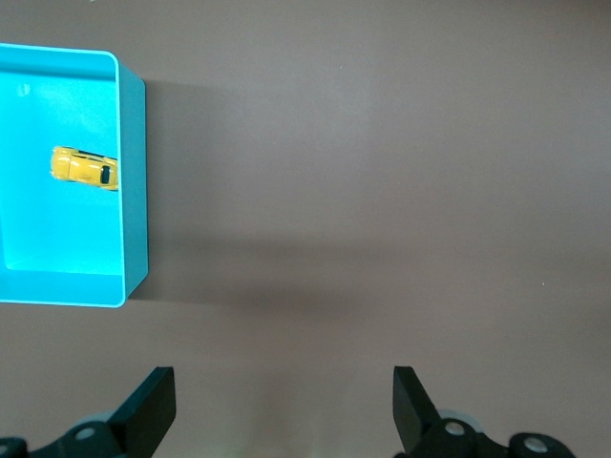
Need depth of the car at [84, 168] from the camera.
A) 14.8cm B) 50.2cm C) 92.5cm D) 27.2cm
B
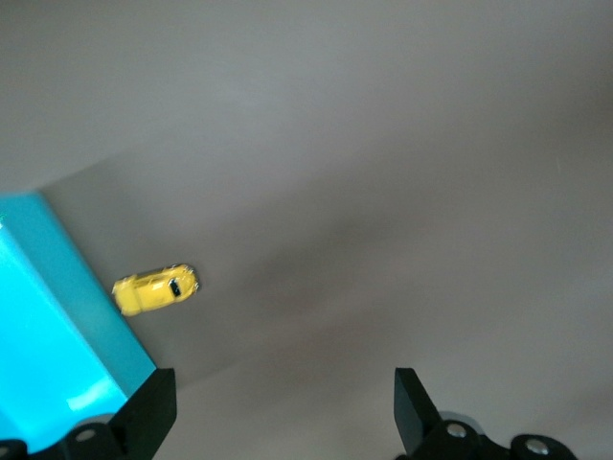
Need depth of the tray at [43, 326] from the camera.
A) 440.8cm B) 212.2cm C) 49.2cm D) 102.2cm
C
